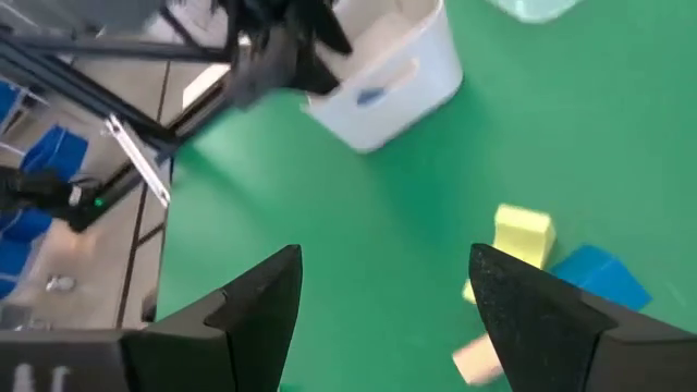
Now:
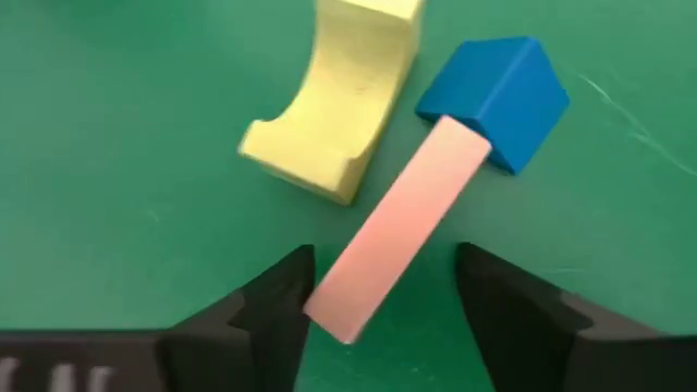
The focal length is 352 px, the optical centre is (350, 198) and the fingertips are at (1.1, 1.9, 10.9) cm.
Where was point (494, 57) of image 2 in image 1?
[594, 260]
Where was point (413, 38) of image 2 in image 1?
[547, 241]
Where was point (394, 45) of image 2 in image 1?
[536, 242]
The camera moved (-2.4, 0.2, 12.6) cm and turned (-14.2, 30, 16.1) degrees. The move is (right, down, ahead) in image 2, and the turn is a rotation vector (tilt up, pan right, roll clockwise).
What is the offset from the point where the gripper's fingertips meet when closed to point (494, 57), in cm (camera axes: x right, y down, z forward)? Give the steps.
Same point in image 1: (594, 260)
Lens distortion: small
Corrected for the turn = (594, 260) rotated by (14.2, -30, -16.1) degrees = (376, 134)
Disparity in x = 376 - 494 = -118 px
Pixels from centre = 376 - 350 = 26 px
Depth = (focal length × move right - pixels from centre × move ahead) / disparity = (352 × (-2.4) - 26 × 12.6) / (-118) = (-844.8 - 327.6) / (-118) = -1172.4 / (-118) = 9.9 cm
Right of the camera = (x - centre x) × depth / focal length = (494 - 350) × 9.9 / 352 = 4.1 cm
Down from the camera = (y - centre y) × depth / focal length = (57 - 198) × 9.9 / 352 = -4.0 cm
Offset = (right, down, depth) - fingertips = (4.1, -4.0, 9.9) - (1.1, 1.9, 10.9) = (3.0, -5.9, -1.0) cm
If I closed now, would that point be between the fingertips? no
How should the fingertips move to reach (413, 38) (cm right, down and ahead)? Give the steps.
Same point in image 1: (547, 241)
Lens distortion: small
Corrected for the turn = (547, 241) rotated by (14.2, -30, -16.1) degrees = (340, 127)
Disparity in y = 127 - 38 = 89 px
Pixels from centre = 127 - 198 = -71 px
Depth = (focal length × move down - pixels from centre × move ahead) / disparity = (352 × 0.2 - (-71) × 12.6) / 89 = (70.4 - (-894.6)) / 89 = 965 / 89 = 10.8 cm
Right of the camera = (x - centre x) × depth / focal length = (413 - 350) × 10.8 / 352 = 1.9 cm
Down from the camera = (y - centre y) × depth / focal length = (38 - 198) × 10.8 / 352 = -4.9 cm
Offset = (right, down, depth) - fingertips = (1.9, -4.9, 10.8) - (1.1, 1.9, 10.9) = (0.8, -6.8, -0.1) cm
If I closed now, would that point be between the fingertips? no
